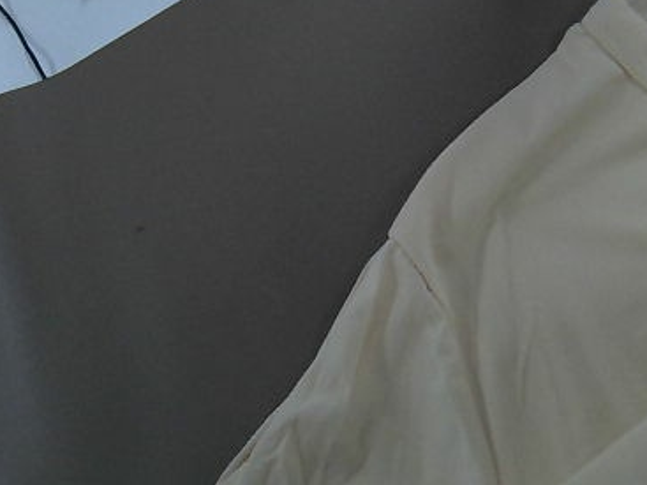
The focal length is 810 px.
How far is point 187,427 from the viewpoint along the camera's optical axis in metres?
0.347

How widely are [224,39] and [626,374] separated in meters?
0.249

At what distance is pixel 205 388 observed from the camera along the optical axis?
0.350 m

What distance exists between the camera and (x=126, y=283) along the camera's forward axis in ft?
1.261

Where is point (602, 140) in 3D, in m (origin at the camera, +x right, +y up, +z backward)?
(0.108, 0.039, -0.327)

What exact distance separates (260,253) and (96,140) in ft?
0.402

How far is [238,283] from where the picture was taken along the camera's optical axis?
1.191ft

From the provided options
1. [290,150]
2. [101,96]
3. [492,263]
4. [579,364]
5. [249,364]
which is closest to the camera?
[579,364]

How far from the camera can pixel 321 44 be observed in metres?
0.393

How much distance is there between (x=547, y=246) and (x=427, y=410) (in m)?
0.078

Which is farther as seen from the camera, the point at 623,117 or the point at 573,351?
the point at 623,117

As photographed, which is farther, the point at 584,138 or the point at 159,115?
the point at 159,115

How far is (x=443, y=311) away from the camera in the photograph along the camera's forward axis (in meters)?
0.323

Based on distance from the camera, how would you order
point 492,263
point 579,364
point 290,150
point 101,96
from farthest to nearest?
point 101,96
point 290,150
point 492,263
point 579,364

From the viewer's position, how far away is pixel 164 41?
0.430 metres

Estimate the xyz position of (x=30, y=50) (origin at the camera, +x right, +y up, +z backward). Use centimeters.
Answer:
(-22.3, 14.7, -61.8)

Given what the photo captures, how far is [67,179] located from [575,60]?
251 millimetres

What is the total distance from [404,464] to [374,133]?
14.5 cm

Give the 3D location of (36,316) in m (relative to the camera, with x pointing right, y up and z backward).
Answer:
(-0.143, -0.037, -0.397)

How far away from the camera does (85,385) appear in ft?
1.221

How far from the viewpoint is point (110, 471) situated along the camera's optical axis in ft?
1.155

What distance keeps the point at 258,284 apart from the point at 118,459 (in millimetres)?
99
